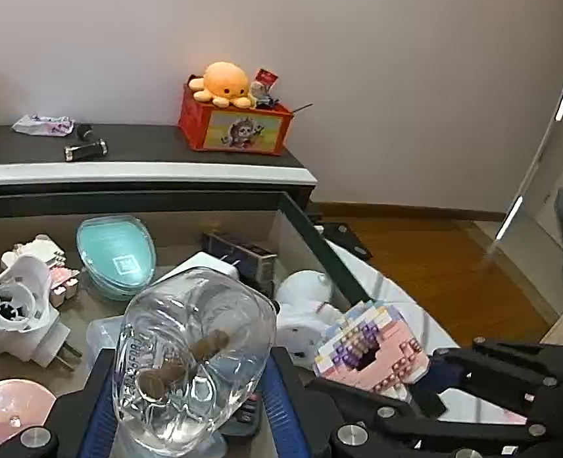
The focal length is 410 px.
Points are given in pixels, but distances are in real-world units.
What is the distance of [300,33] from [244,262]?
52.07 inches

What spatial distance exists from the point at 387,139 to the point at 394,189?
0.337m

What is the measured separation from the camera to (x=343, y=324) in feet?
0.645

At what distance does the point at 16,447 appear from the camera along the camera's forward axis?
0.057 meters

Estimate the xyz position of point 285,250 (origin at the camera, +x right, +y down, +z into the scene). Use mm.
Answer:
(3, 19, 361)

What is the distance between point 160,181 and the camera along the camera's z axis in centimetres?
105.6

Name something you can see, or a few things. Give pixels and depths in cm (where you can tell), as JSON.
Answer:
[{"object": "teal dish", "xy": [116, 260], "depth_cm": 25.7}, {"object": "white plug", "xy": [21, 309], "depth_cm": 19.1}, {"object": "red box", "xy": [234, 128], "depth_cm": 125.5}, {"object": "pink round lid", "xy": [7, 410], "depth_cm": 13.0}, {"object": "clear glass bottle", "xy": [195, 355]}]

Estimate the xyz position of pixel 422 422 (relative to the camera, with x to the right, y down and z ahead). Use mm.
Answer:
(56, 68, 132)

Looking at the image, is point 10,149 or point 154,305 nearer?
point 154,305

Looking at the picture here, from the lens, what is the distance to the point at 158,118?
1333 millimetres

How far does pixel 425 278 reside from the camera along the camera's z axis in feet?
6.184

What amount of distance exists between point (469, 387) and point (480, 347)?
0.090 feet

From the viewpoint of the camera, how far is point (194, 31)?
1.208m

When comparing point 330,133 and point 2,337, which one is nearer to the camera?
point 2,337

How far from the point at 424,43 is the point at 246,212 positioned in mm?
1716

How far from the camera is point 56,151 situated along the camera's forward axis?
3.272ft

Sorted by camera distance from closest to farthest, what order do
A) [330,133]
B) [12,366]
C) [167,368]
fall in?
[167,368] → [12,366] → [330,133]

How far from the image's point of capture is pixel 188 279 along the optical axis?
11.7 cm
